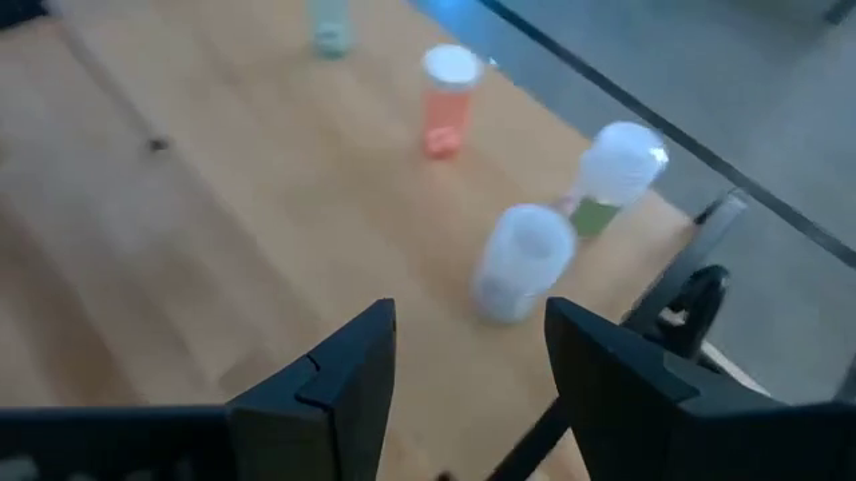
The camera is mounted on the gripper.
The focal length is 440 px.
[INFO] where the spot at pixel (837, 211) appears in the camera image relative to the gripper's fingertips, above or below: Above
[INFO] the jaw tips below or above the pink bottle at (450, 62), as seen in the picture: Below
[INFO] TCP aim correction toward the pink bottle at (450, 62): Left 0.2 inches, up 2.5 inches
